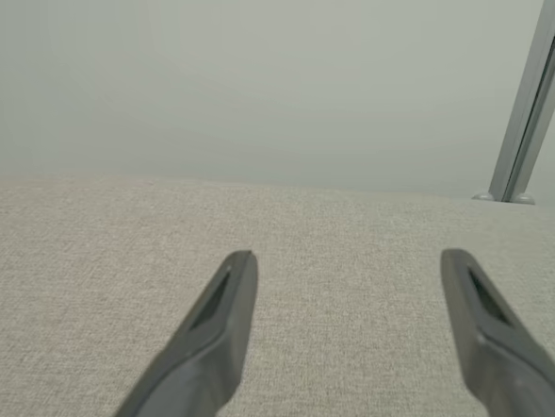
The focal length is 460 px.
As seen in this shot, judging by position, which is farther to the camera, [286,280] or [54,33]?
[54,33]

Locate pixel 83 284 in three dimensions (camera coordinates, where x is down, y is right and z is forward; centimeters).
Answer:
(4.7, -11.7, 30.4)

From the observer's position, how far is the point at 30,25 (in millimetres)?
699

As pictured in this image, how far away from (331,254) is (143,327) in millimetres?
131

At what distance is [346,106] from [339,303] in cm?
46.7

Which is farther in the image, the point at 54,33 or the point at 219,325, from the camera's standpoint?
the point at 54,33

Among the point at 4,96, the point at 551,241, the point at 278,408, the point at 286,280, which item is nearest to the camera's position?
the point at 278,408

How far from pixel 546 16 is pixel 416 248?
0.471 metres

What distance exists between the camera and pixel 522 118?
2.177ft

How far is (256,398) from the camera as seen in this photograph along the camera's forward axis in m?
0.222

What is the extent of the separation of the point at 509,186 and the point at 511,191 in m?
0.011

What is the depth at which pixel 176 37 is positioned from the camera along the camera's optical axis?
2.226ft

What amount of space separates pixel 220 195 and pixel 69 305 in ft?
0.550

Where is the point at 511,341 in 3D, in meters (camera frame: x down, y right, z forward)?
(0.022, 0.039, 0.071)

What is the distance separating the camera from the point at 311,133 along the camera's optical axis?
0.719 meters

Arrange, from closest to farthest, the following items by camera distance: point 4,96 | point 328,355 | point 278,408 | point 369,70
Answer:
point 278,408 < point 328,355 < point 369,70 < point 4,96

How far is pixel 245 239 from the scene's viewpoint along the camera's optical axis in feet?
1.142

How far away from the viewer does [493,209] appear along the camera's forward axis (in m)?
0.406

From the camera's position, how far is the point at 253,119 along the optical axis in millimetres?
721

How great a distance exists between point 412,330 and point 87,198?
0.965 ft

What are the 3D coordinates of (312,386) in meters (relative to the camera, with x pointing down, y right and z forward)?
(0.088, 0.017, 0.226)

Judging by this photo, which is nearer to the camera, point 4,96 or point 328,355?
point 328,355

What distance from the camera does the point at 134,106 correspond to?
0.736m
